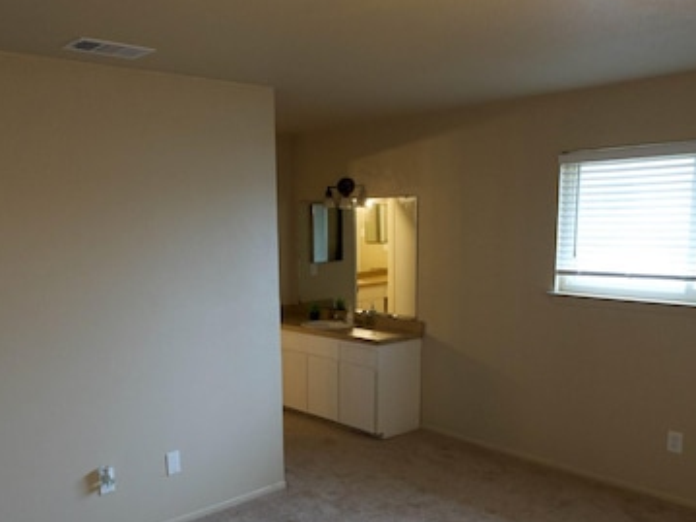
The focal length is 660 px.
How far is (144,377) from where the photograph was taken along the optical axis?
3339 millimetres

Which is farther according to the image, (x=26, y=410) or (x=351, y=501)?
(x=351, y=501)

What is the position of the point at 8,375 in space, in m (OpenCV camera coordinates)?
(-1.56, 0.52, 2.83)

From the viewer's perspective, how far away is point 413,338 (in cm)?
520

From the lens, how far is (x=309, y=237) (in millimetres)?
6127

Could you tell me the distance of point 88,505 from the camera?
10.2 feet

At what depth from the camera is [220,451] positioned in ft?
12.1

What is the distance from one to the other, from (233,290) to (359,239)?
81.9 inches

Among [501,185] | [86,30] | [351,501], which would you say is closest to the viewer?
[86,30]

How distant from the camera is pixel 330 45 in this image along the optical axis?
2.99 m

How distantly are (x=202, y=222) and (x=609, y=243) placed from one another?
2.49 metres

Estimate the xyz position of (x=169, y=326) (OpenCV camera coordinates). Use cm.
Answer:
(-96, 35, 344)

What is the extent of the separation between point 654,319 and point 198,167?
2755 mm

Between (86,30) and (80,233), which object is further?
(80,233)

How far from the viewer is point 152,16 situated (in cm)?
245

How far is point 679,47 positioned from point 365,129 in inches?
102

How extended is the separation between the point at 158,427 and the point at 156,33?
1957mm

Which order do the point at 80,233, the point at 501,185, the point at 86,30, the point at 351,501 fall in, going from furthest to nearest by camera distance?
the point at 501,185, the point at 351,501, the point at 80,233, the point at 86,30

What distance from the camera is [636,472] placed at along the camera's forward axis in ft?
13.6

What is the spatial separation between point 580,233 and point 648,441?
132cm

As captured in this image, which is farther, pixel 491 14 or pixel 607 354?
pixel 607 354

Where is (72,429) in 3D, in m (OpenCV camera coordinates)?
(-1.35, 0.83, 3.05)

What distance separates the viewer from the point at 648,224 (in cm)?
414
